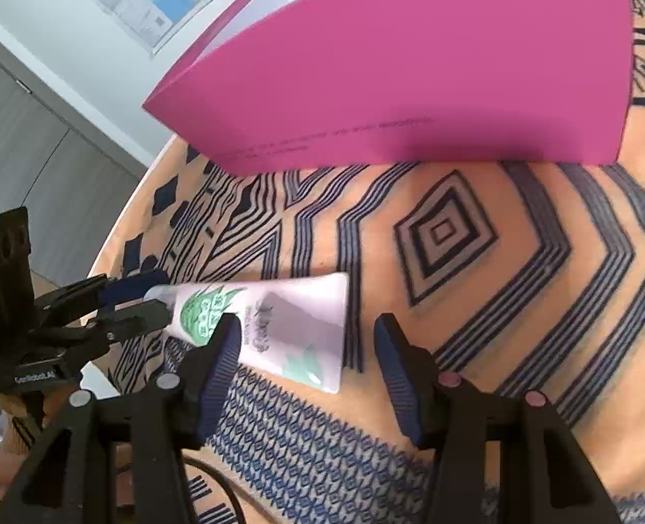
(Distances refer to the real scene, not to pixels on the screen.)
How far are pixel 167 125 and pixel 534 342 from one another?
26.3cm

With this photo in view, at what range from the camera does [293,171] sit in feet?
0.713

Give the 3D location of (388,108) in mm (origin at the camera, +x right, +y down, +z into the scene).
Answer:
(31, -70, 129)

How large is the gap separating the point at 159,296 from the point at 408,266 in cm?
15.9

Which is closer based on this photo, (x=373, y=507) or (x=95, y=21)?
(x=373, y=507)

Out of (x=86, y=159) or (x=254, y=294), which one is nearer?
(x=254, y=294)

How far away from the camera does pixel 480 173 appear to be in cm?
13.3

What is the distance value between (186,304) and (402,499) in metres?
0.146

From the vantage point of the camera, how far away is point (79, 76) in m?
0.731

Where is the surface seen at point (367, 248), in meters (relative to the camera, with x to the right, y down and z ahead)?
(0.022, -0.007, 0.152)

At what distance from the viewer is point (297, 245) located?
0.180m

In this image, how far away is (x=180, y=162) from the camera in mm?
368

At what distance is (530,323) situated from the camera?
0.096m

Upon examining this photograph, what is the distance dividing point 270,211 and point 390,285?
10.4 centimetres

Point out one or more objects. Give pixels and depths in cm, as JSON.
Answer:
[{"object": "tube", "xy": [278, 324], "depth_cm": 13.3}]

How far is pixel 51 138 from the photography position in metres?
0.852

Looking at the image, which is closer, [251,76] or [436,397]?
[436,397]

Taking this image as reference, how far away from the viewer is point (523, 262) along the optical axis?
106mm
